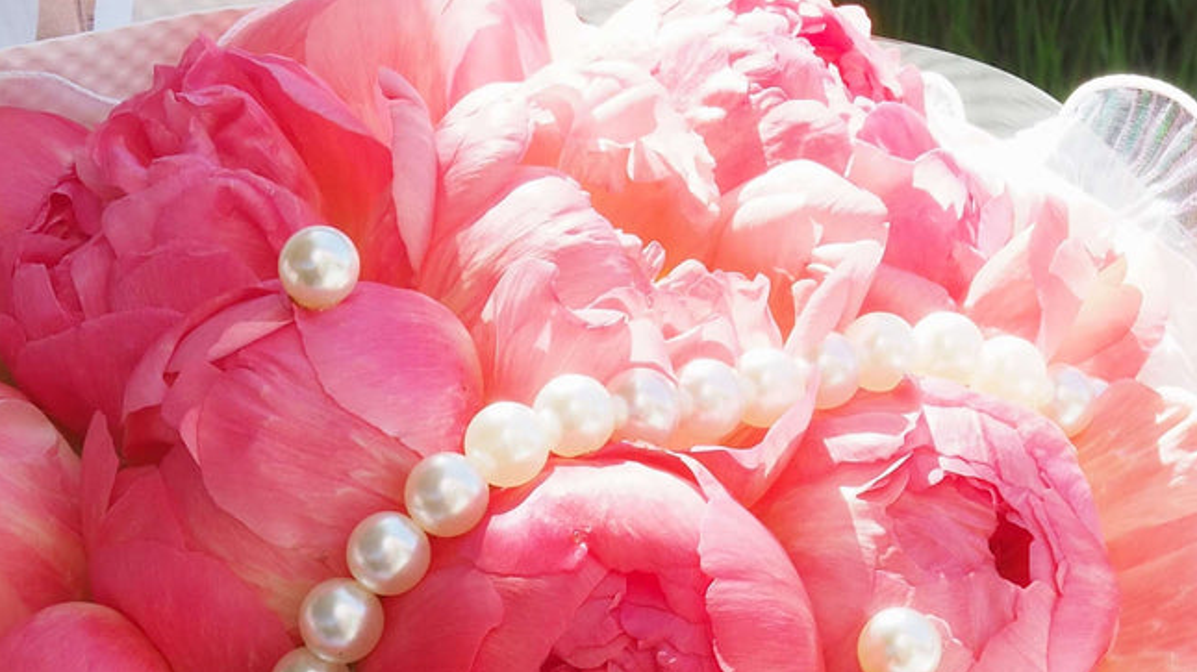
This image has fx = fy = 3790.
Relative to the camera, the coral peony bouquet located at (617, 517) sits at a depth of 26.0 in.
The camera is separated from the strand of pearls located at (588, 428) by 26.6 in.
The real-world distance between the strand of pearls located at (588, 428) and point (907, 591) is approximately 2.5 in.
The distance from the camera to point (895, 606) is 26.2 in.
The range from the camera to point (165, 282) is 27.7 in.
